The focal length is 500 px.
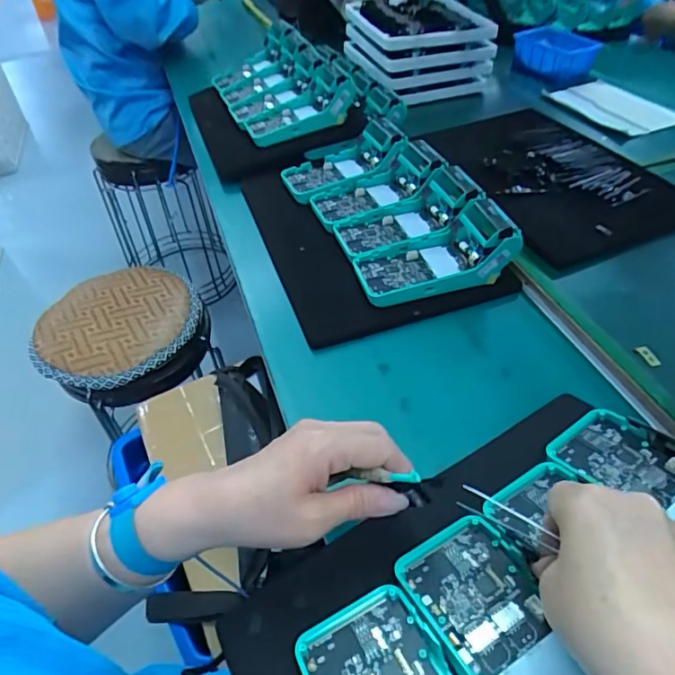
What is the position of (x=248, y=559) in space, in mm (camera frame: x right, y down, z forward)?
(-84, 208, 471)

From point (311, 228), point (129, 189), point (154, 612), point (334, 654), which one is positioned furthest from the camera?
point (129, 189)

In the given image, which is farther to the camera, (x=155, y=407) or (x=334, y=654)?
(x=155, y=407)

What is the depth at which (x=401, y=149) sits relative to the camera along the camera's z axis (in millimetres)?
670

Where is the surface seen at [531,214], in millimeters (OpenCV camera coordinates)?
(243, -155, 629)

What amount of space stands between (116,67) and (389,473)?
1.218 metres

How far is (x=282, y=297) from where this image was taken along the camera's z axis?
57.6 cm

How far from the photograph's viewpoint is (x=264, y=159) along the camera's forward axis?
0.754 m

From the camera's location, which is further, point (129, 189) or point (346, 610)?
point (129, 189)

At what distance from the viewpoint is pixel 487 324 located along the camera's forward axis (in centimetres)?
53.4

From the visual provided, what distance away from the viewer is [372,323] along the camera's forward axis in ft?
1.762

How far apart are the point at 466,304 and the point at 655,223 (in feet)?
0.934

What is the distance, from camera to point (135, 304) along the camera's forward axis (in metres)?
0.901

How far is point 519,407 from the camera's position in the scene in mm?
457

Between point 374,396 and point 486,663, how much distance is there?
0.810 ft

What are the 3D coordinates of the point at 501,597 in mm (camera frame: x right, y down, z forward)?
(100, 159, 307)

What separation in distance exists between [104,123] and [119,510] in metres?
1.212

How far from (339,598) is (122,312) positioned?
711 mm

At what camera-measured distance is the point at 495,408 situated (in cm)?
45.8

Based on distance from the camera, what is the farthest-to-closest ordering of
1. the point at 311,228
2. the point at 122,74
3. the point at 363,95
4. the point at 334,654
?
the point at 122,74
the point at 363,95
the point at 311,228
the point at 334,654

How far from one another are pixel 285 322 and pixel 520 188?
36.3 centimetres

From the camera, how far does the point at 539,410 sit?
44.6 centimetres

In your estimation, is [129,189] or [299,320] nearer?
[299,320]
